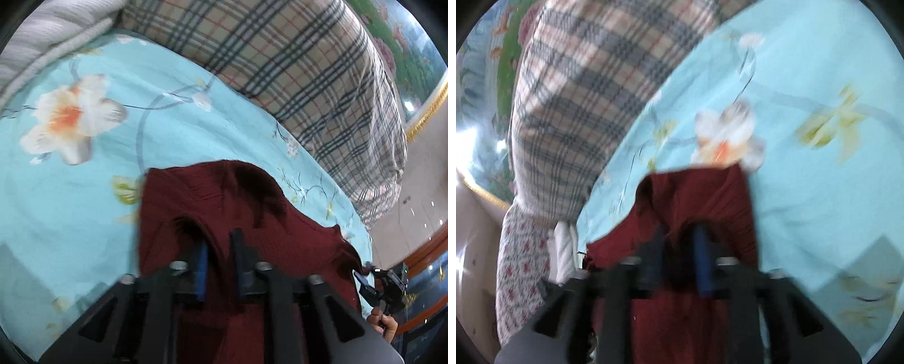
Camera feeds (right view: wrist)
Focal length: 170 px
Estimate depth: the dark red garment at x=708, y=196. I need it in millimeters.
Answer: 156 mm
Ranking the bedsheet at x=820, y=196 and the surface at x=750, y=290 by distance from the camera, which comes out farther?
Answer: the bedsheet at x=820, y=196
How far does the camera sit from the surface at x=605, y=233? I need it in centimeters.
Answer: 37.7 cm
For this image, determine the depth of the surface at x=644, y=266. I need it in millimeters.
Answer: 79 mm
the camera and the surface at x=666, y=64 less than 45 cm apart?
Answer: yes
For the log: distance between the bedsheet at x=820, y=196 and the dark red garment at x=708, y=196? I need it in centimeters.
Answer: 9.7 cm
